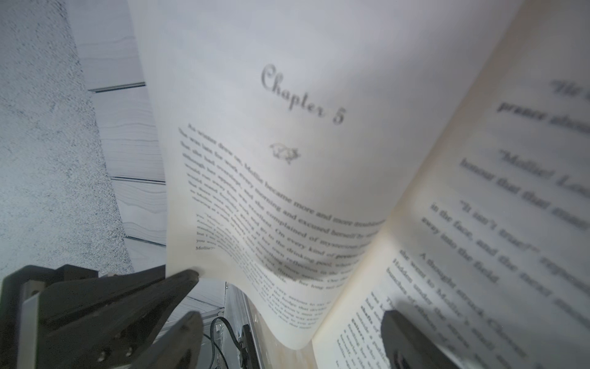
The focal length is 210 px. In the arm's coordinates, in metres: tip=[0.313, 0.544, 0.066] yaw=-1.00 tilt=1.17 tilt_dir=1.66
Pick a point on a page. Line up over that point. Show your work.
Page: at (306, 97)
Where the gripper would land: (374, 293)
Error right in the picture ≈ 0.029 m, after correcting for the viewing angle (in raw pixels, the point is left of the landing spot)
Error up in the picture ≈ 0.078 m
Picture right, in the arm's axes = (cos(yaw), sin(yaw)) = (cos(-1.00), sin(-1.00)) = (0.540, -0.841)
Picture up, in the arm's axes = (-sin(yaw), cos(yaw)) = (0.841, 0.540)
Move = error right × picture right + error up × picture up = 0.029 × (0.540, -0.841) + 0.078 × (0.841, 0.540) = (0.081, 0.018) m
New position = tip + move = (0.313, 0.544) + (0.081, 0.018) = (0.394, 0.562) m
Distance to move = √(0.081² + 0.018²) = 0.083 m
Lined up already (within 0.02 m)? 0.083 ≥ 0.02, so no
